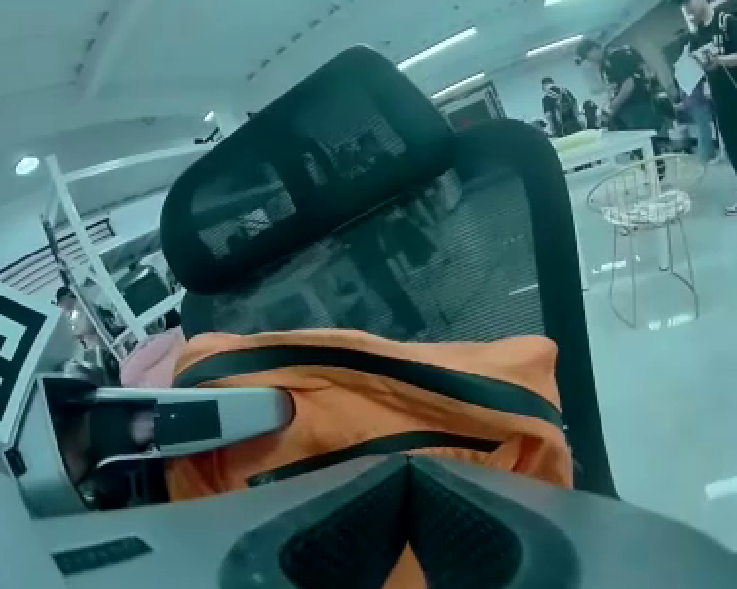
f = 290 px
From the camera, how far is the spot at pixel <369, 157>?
Approximately 287 millimeters
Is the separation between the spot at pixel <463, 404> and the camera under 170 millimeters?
Yep
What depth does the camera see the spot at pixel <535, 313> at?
Approximately 283 millimeters
